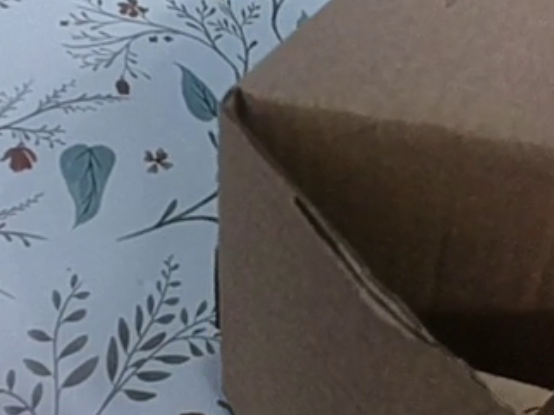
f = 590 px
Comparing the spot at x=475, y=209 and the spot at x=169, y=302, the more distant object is the spot at x=169, y=302.
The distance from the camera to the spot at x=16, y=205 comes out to one hundred eighty millimetres.
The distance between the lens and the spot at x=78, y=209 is one hundred eighty-seven millimetres.
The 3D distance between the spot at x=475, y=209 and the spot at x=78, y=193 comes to one hundred forty-nine millimetres.
